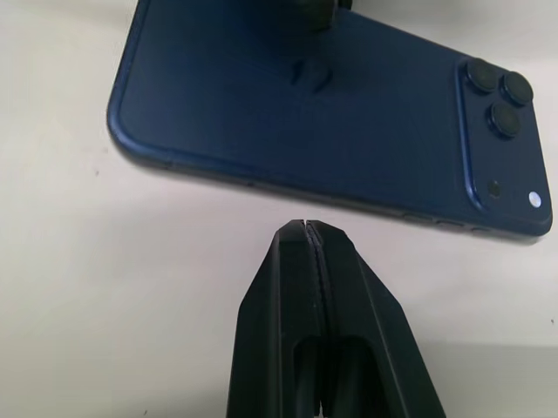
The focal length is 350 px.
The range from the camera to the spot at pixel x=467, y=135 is 136 mm.
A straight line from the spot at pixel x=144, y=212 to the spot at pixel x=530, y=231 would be 144 mm long.
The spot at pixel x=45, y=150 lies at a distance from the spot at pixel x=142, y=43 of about 43 mm.
